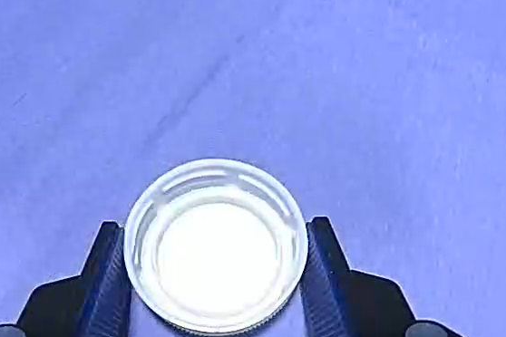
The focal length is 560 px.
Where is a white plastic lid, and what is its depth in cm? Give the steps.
Location: (216, 257)
Opposite edges: (133, 206), (295, 287)
Span in the image = sqrt((295 - 133)^2 + (287 - 206)^2) = 181 px
Physical span ≈ 3.9 cm
Distance = focal length * physical span / span in the image = 560 * 3.9 / 181 = 12.1 cm
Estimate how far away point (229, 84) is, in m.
0.158
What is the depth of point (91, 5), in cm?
17.6
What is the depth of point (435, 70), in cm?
15.9
